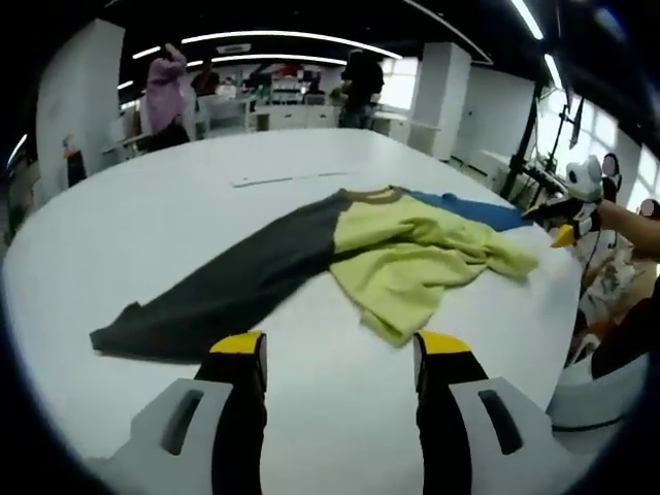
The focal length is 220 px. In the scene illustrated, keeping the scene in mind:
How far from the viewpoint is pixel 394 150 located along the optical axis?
78.2 cm

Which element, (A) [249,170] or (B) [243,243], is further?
(A) [249,170]

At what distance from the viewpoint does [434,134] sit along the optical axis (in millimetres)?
3444

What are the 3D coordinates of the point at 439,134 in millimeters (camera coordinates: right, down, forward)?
(1934, -2093, 3516)

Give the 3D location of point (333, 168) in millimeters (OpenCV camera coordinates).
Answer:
(-13, -184, 518)

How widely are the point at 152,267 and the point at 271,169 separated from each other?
0.352 m

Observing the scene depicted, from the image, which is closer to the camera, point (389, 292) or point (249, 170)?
point (389, 292)

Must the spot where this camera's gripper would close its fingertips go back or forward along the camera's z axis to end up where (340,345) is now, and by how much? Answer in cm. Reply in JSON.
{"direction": "forward", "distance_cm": 5.3}

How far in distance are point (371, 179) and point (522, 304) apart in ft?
1.311

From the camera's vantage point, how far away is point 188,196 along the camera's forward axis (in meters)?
0.357

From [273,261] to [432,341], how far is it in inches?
7.58

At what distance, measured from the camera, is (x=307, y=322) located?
0.193 metres

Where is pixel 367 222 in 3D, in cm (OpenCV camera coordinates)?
(4.2, -3.2, 32.2)

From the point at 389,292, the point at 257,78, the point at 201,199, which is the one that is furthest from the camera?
the point at 257,78

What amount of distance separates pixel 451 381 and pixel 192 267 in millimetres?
274

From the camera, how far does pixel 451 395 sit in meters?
0.055

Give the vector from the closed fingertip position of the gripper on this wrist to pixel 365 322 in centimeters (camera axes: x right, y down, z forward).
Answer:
(2.8, 2.4, 7.4)

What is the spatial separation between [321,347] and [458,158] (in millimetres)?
5227

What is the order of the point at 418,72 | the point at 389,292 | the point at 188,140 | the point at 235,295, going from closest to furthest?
1. the point at 235,295
2. the point at 389,292
3. the point at 188,140
4. the point at 418,72

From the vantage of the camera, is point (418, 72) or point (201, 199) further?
point (418, 72)

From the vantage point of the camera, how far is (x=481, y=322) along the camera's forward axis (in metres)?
0.202

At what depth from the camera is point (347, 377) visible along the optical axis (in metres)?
0.154

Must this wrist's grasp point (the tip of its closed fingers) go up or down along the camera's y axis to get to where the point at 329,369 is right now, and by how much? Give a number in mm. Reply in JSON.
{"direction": "down", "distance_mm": 53}

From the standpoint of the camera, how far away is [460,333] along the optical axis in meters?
0.191

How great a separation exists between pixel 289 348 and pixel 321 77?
612.7 centimetres

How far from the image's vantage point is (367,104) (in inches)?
81.82

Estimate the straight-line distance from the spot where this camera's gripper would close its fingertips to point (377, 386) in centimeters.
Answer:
7.8
